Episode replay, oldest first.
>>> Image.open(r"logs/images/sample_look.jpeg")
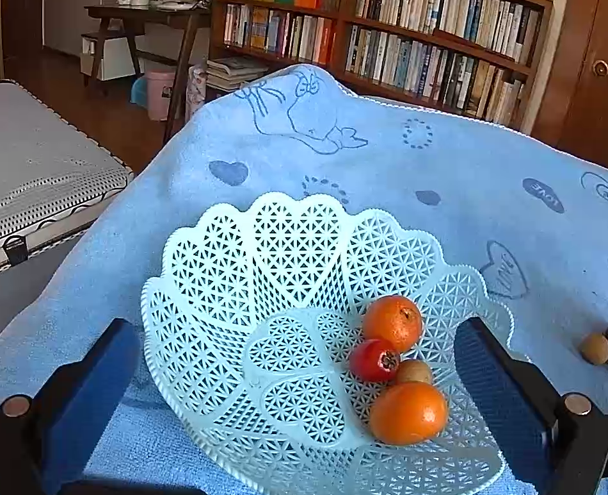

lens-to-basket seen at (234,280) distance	24.5 centimeters
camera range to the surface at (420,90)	145.5 centimeters
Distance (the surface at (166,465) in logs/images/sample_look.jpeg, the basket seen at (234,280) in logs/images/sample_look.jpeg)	12.3 centimeters
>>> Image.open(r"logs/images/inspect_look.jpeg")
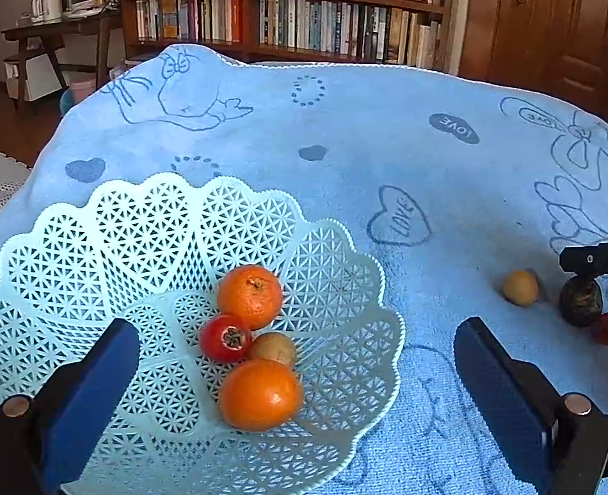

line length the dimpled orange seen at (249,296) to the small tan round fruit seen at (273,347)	3.4 centimeters
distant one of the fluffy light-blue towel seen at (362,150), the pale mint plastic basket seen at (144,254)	the fluffy light-blue towel
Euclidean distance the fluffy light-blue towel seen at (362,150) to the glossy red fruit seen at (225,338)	28.1 centimeters
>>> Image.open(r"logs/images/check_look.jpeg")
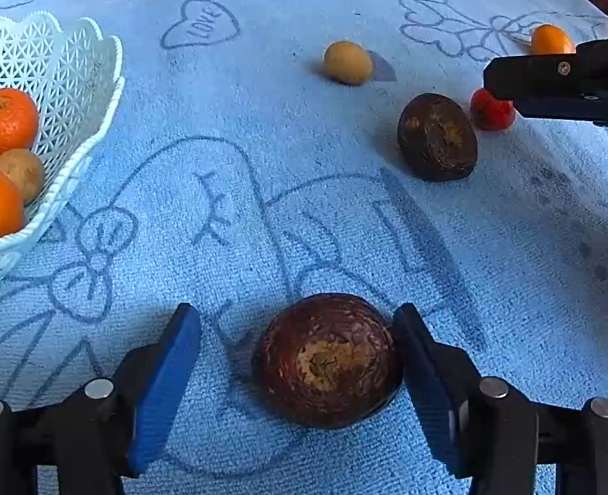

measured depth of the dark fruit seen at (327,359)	9.9 centimeters
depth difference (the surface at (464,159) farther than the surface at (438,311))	3.1 centimeters
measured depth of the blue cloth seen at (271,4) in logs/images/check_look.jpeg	26.9 centimeters
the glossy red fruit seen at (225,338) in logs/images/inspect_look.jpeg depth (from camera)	19.5 centimeters
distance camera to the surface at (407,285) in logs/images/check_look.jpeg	13.7 centimeters
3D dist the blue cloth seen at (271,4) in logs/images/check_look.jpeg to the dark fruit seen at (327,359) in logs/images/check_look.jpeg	28.0 centimeters
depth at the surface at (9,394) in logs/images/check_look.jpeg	9.9 centimeters
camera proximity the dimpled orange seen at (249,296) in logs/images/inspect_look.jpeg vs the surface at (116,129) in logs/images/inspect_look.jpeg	the dimpled orange seen at (249,296) in logs/images/inspect_look.jpeg
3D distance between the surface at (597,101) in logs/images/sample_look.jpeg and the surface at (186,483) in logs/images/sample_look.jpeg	170.7 centimeters
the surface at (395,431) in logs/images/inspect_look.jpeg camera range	18.9 centimeters
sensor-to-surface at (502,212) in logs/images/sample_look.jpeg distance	42.4 centimeters
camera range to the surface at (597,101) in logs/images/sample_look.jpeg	115.5 centimeters
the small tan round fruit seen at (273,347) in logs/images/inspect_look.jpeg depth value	20.1 centimeters
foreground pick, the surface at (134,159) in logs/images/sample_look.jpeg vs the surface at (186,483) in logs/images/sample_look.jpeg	the surface at (186,483) in logs/images/sample_look.jpeg
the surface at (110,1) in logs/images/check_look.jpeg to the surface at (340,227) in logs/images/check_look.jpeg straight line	30.2 centimeters
